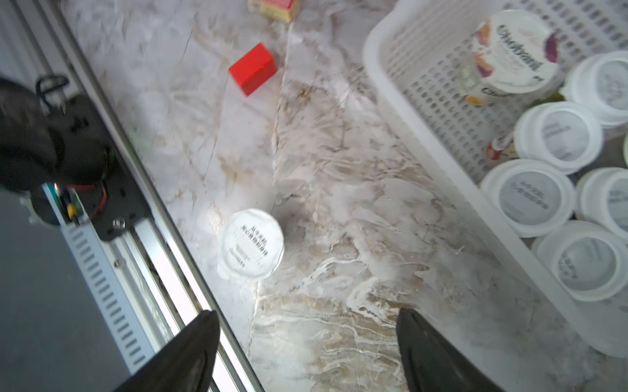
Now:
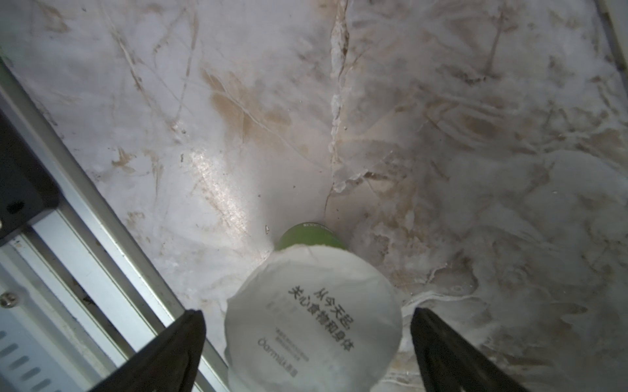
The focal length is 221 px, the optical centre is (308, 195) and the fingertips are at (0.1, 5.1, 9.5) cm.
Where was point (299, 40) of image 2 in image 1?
[258, 140]
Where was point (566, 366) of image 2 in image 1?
[427, 308]
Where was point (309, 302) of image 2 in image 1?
[249, 232]
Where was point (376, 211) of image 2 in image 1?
[298, 213]
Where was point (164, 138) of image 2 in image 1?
[198, 184]
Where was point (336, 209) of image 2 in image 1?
[277, 213]
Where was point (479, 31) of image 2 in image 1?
[334, 131]
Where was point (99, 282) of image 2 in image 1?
[160, 258]
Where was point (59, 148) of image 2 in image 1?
[153, 191]
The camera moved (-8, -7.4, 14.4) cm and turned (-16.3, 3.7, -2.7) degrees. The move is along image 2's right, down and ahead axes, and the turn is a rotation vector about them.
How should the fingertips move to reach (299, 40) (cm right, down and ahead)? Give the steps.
Match in image 1: (258, 140)
Lens distortion: small
With the camera's turn undone = (258, 140) rotated by (16.3, -3.7, 2.7) degrees = (240, 61)
Parallax in x = 240 - 299 = -59 px
Pixels from centre = 240 - 308 = -68 px
Depth = (focal length * move right - pixels from centre * move ahead) / parallax = (221 * (-8) - (-68) * 14.4) / (-59) = (-1768 - (-979.2)) / (-59) = -788.8 / (-59) = 13.4 cm
Right of the camera ≈ -0.6 cm
Down from the camera ≈ -8.8 cm
Offset = (right, down, depth) - fingertips = (-0.6, -8.8, 13.4) - (0.1, 5.1, 9.5) = (-0.7, -13.9, 3.9) cm
Between the fingers? no
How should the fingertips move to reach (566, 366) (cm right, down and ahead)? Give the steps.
Match in image 1: (427, 308)
Lens distortion: small
With the camera's turn undone = (427, 308) rotated by (16.3, -3.7, 2.7) degrees = (396, 239)
Parallax in x = 396 - 566 = -170 px
Pixels from centre = 396 - 308 = 88 px
Depth = (focal length * move right - pixels from centre * move ahead) / parallax = (221 * (-8) - 88 * 14.4) / (-170) = (-1768 - 1267.2) / (-170) = -3035.2 / (-170) = 17.9 cm
Right of the camera ≈ 21.0 cm
Down from the camera ≈ 13.0 cm
Offset = (right, down, depth) - fingertips = (21.0, 13.0, 17.9) - (0.1, 5.1, 9.5) = (20.9, 7.9, 8.4) cm
Between the fingers? no
